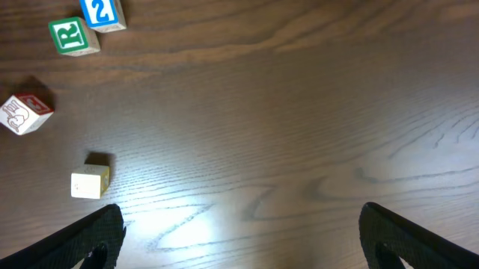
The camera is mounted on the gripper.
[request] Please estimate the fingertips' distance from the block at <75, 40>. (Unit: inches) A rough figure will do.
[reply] 10
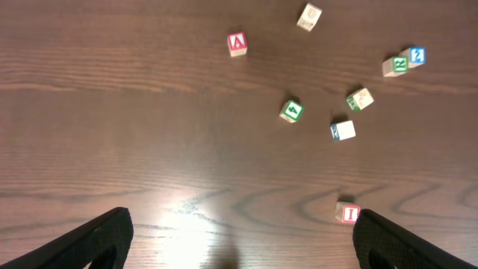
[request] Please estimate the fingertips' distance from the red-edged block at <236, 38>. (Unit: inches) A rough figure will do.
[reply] 15
